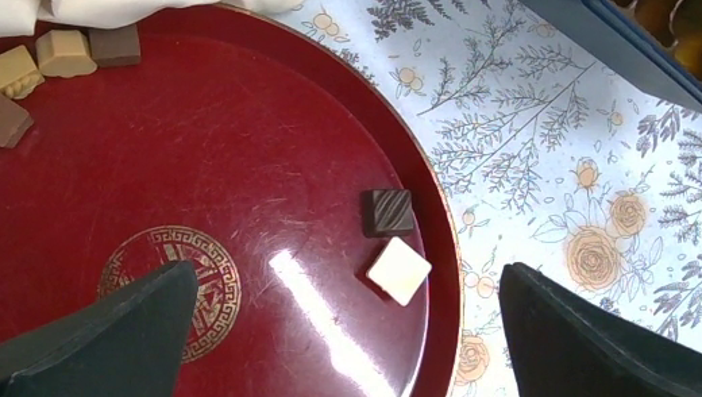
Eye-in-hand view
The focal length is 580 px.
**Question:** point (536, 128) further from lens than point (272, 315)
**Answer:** yes

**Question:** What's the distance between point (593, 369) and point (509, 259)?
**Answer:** 26.4 cm

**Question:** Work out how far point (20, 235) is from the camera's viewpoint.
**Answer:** 28.2 cm

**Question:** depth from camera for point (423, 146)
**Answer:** 34.7 cm

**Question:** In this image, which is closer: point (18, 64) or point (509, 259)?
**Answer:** point (18, 64)

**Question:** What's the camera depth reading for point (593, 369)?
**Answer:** 9.2 cm

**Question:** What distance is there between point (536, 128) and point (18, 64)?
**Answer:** 29.3 cm

